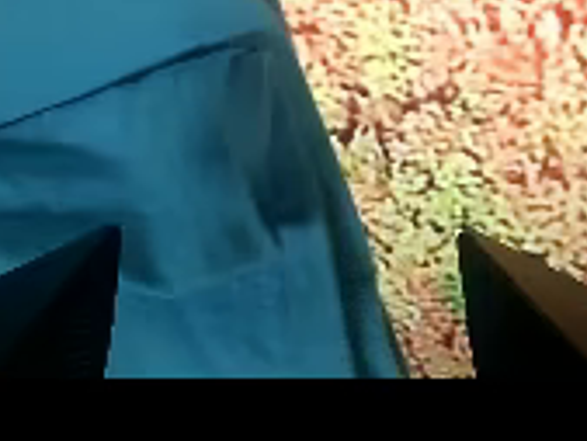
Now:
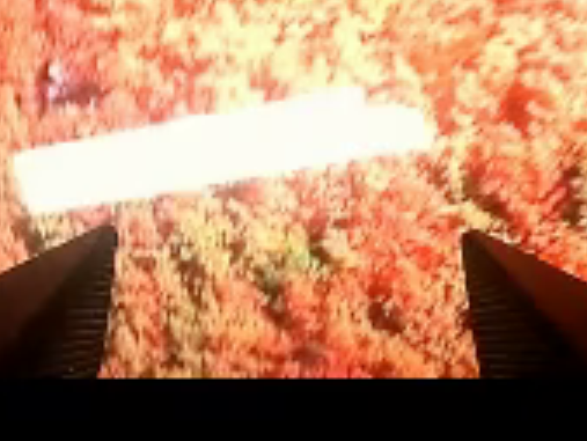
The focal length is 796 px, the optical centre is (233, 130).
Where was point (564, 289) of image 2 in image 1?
on the gripper
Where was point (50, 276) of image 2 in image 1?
on the gripper
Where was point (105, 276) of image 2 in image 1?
on the gripper
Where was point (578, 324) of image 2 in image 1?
on the gripper
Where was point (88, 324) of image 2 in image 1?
on the gripper
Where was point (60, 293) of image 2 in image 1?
on the gripper
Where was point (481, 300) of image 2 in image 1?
on the gripper
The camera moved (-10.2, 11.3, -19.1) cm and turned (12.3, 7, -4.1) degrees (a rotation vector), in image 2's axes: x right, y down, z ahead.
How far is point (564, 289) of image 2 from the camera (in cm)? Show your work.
Same point in image 1: it moves with the camera, so can't triangulate
Depth ≈ 12.8 cm
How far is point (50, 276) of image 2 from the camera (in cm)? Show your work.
Same point in image 1: it moves with the camera, so can't triangulate
Depth ≈ 13.6 cm
